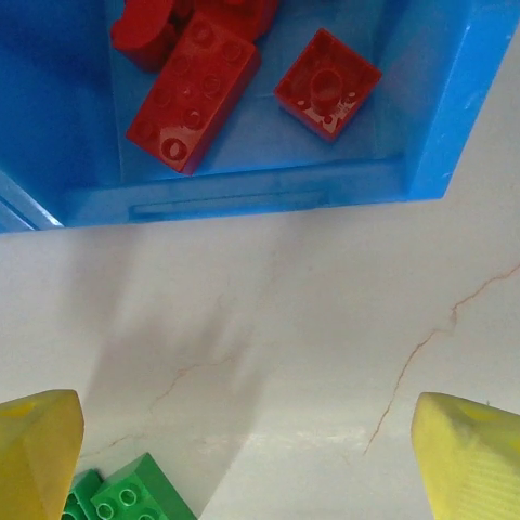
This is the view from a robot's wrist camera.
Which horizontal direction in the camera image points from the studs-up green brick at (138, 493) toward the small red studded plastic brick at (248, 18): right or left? right
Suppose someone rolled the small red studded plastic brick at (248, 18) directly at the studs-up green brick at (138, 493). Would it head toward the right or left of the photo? left
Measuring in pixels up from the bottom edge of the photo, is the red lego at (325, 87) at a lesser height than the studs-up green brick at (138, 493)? no
